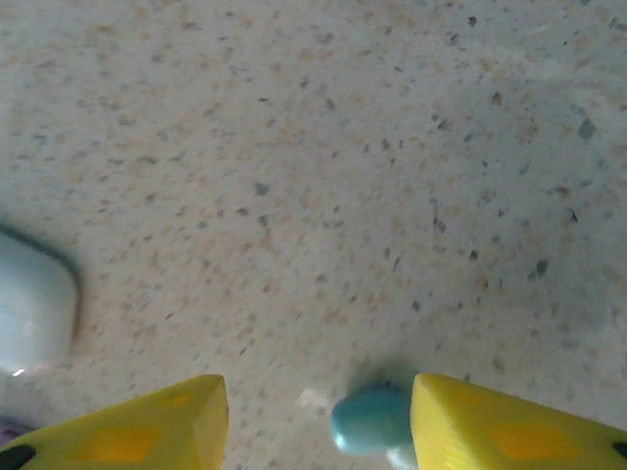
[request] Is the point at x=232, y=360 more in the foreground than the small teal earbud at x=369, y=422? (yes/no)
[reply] no
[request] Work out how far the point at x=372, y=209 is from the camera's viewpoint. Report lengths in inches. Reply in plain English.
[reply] The camera is separated from the point at x=372, y=209 by 4.6 in.
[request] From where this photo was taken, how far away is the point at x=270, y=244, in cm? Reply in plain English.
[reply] The camera is separated from the point at x=270, y=244 by 12.8 cm.
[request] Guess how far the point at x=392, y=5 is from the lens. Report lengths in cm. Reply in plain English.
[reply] In camera coordinates, the point at x=392, y=5 has a depth of 10.4 cm.
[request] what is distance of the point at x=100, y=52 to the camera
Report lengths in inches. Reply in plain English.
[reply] The camera sees the point at x=100, y=52 at a depth of 5.3 in.
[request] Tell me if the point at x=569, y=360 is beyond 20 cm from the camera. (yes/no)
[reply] no
